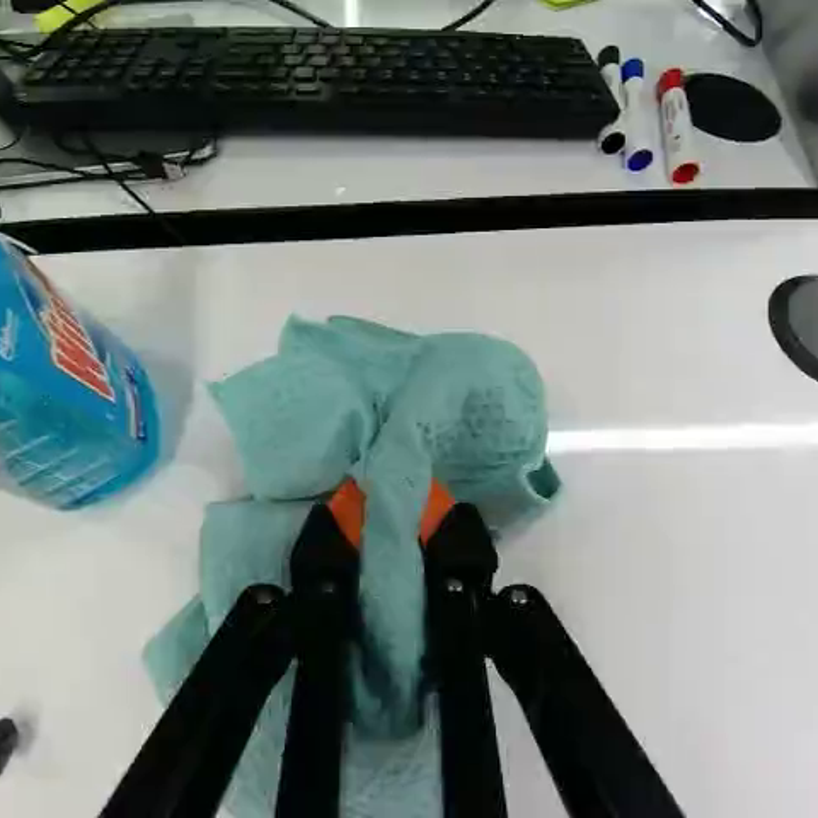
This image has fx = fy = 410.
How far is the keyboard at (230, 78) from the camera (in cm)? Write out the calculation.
True span ≈ 42.6 cm
Edge pixels: (23, 75), (605, 86)
Apparent span = sqrt((605 - 23)^2 + (86 - 75)^2) = 582 px
Depth = focal length * true span / apparent span = 410 * 42.6 / 582 = 30.0 cm
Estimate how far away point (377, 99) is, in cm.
28.1
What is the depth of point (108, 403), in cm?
17.8
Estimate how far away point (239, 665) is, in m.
0.105
